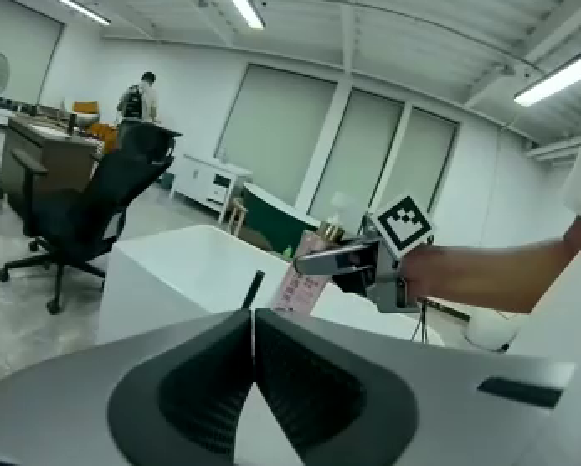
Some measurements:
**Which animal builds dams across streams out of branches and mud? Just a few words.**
The beaver

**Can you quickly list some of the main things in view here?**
Office chair, white tub, pink bottle, grippers, desk, window blinds, people

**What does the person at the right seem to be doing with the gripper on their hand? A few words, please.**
Holding a pink bottle

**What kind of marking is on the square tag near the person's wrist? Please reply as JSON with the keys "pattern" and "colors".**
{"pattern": "blocky pixel-like marker", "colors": ["black", "white"]}

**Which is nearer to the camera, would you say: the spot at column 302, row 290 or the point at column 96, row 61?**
spot at column 302, row 290

